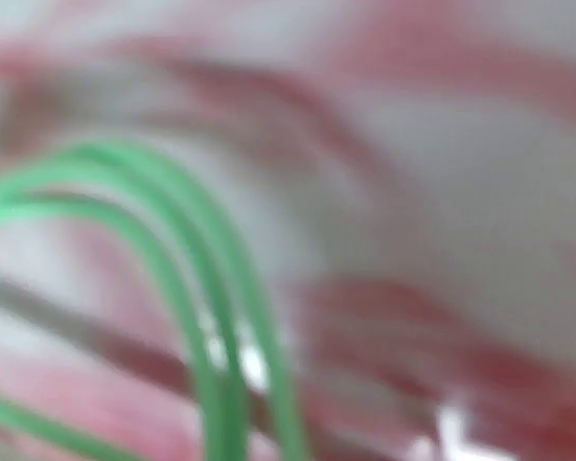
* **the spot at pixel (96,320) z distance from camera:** 122mm
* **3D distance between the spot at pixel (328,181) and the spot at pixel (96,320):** 52mm
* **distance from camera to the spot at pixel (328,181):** 97mm
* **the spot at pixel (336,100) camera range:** 93mm
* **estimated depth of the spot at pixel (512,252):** 89mm
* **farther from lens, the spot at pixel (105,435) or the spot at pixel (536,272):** the spot at pixel (105,435)
